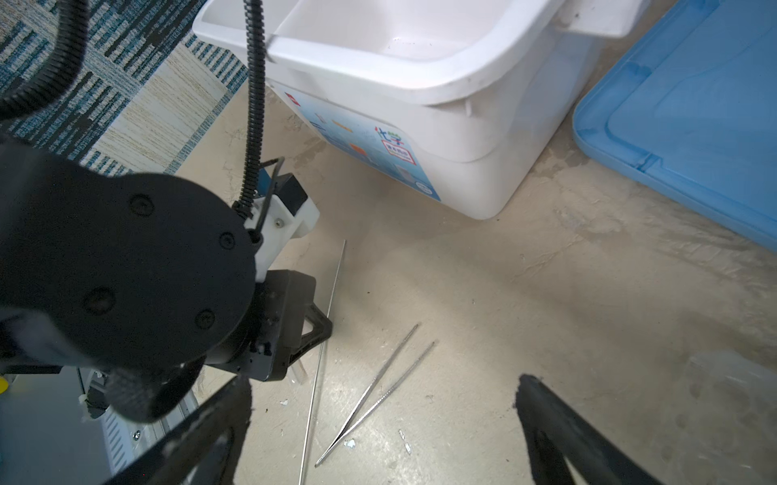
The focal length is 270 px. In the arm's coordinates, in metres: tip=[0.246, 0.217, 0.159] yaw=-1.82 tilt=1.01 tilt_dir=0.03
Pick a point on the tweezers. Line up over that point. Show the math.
Tweezers: pixel (336, 441)
Going straight down, the gripper lands at: (457, 392)
Gap right in the picture ~ -0.108 m
Gap up in the picture ~ -0.034 m
Picture right, in the arm's axes = (cos(yaw), sin(yaw)) = (cos(-1.82), sin(-1.82)) = (-0.247, -0.969)
Picture up, in the arm's axes = (-sin(yaw), cos(yaw)) = (0.969, -0.247)
Move = gap right * picture right + gap up * picture up = -0.108 * (-0.247, -0.969) + (-0.034) * (0.969, -0.247) = (-0.006, 0.113) m
New position = tip + move = (0.246, 0.217) + (-0.006, 0.113) = (0.240, 0.330) m
Distance to move = sqrt((-0.006)**2 + 0.113**2) = 0.113 m
Lined up already (within 0.02 m)? 0.113 >= 0.02, so no
